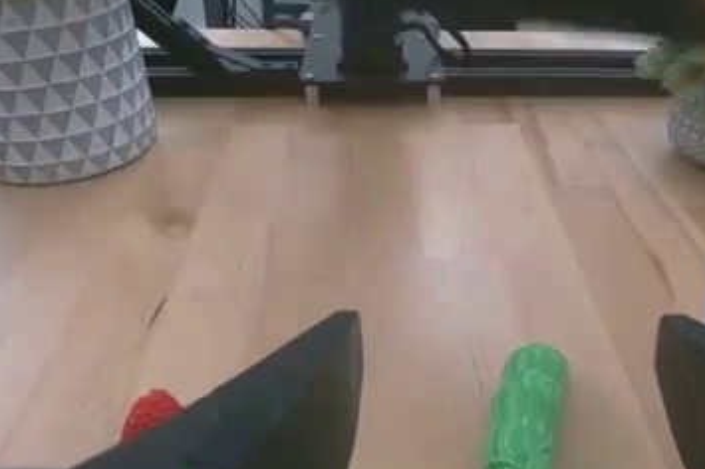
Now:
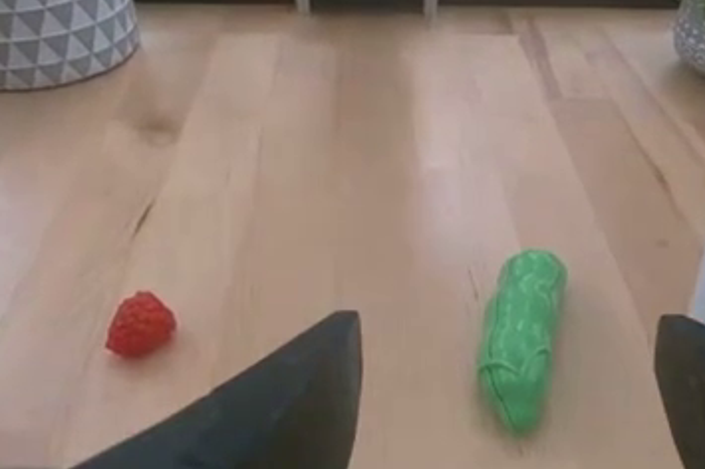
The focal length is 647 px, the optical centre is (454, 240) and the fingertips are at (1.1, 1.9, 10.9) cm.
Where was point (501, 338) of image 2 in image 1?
[506, 435]
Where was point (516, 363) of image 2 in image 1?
[521, 460]
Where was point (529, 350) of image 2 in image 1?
[533, 447]
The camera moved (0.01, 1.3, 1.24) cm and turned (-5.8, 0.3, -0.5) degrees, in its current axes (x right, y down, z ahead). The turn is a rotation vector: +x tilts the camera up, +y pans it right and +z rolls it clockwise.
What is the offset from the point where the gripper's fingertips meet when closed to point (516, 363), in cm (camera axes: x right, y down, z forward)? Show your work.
Match in image 1: (521, 460)
Lens distortion: small
Corrected for the turn = (521, 460) rotated by (5.8, -0.3, 0.5) degrees = (514, 390)
Shift in y = 390 - 363 = 27 px
Pixels from centre = 390 - 240 = 150 px
Depth = (focal length · move down - pixels from centre · move ahead) / shift = (647 · 1.3 - 150 · 1.24) / 27 = (841.1 - 186) / 27 = 655.1 / 27 = 24.3 cm
Right of the camera = (x - centre x) · depth / focal length = (516 - 454) · 24.3 / 647 = 2.3 cm
Down from the camera = (y - centre y) · depth / focal length = (363 - 240) · 24.3 / 647 = 4.6 cm
Offset = (right, down, depth) - fingertips = (2.3, 4.6, 24.3) - (1.1, 1.9, 10.9) = (1.2, 2.7, 13.4) cm
Would the fingertips close on that exact spot? no
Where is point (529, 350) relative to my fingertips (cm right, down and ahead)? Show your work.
Match in image 1: (533, 447)
Lens distortion: small
Corrected for the turn = (533, 447) rotated by (5.8, -0.3, 0.5) degrees = (526, 377)
Shift in y = 377 - 350 = 27 px
Pixels from centre = 377 - 240 = 137 px
Depth = (focal length · move down - pixels from centre · move ahead) / shift = (647 · 1.3 - 137 · 1.24) / 27 = (841.1 - 169.88) / 27 = 671.22 / 27 = 24.9 cm
Right of the camera = (x - centre x) · depth / focal length = (529 - 454) · 24.9 / 647 = 2.9 cm
Down from the camera = (y - centre y) · depth / focal length = (350 - 240) · 24.9 / 647 = 4.2 cm
Offset = (right, down, depth) - fingertips = (2.9, 4.2, 24.9) - (1.1, 1.9, 10.9) = (1.8, 2.3, 14.0) cm
Would the fingertips close on that exact spot? no
